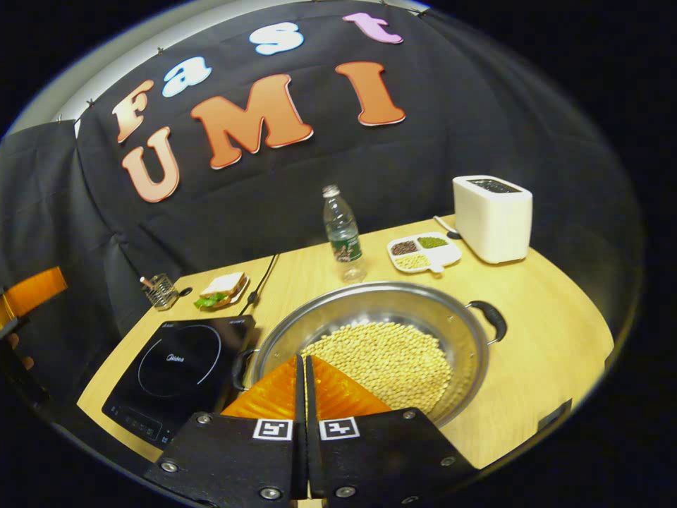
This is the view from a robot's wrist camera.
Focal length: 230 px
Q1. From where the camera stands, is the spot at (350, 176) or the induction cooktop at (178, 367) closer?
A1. induction cooktop at (178, 367)

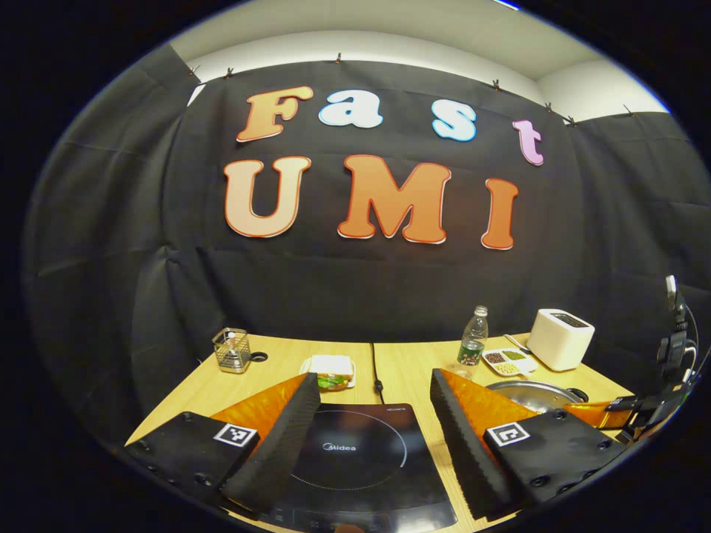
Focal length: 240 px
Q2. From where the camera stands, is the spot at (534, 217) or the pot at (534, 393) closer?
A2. pot at (534, 393)

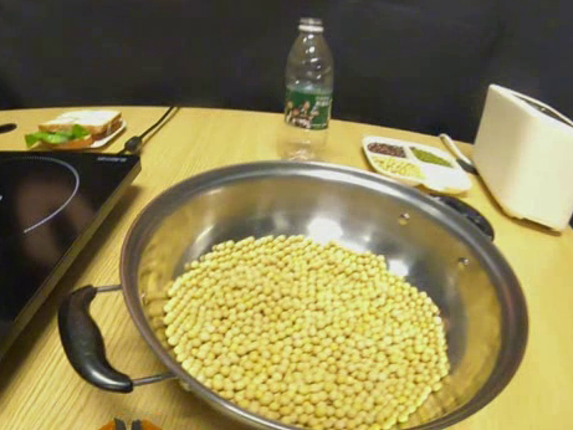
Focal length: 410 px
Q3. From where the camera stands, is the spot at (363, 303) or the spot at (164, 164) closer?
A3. spot at (363, 303)

